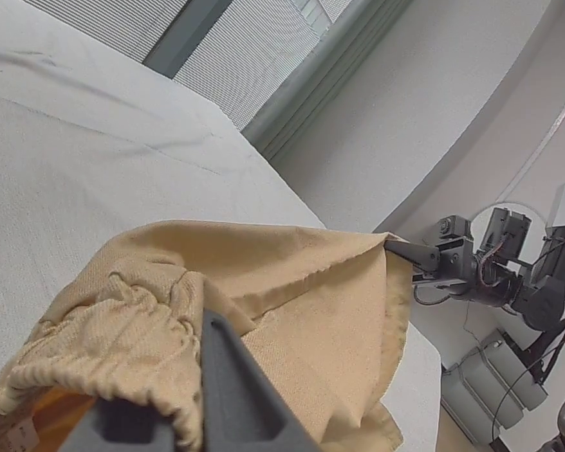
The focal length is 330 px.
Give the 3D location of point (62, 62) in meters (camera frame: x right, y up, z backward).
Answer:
(-0.456, 0.336, -0.539)

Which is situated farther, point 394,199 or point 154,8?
point 394,199

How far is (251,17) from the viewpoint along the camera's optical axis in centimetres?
138.6

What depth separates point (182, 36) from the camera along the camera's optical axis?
3.998 ft

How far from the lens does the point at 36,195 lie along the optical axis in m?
0.29

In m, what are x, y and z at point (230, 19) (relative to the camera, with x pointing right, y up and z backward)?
(-0.197, 0.925, -1.312)

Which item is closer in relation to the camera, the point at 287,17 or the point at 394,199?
the point at 287,17

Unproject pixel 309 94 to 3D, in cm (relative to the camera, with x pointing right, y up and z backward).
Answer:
(18.9, 76.6, -193.0)

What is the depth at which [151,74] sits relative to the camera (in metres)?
1.05

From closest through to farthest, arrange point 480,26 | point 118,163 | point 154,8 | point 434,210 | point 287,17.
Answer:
1. point 118,163
2. point 154,8
3. point 287,17
4. point 480,26
5. point 434,210

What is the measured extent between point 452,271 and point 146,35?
138.1cm

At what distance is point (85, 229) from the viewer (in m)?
0.32

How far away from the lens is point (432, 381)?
90.4cm

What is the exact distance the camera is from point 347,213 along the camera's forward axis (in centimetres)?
213.2

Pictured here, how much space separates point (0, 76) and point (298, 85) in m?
1.66

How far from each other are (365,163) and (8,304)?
2.06 metres

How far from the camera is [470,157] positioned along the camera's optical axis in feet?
8.06

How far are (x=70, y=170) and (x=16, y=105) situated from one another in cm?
13.3

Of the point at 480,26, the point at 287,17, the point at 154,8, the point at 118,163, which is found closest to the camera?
the point at 118,163

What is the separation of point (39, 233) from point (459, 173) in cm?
273.8

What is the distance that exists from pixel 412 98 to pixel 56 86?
201.9 cm

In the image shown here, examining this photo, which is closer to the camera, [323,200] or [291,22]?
[291,22]

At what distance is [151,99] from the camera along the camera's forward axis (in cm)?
82.0
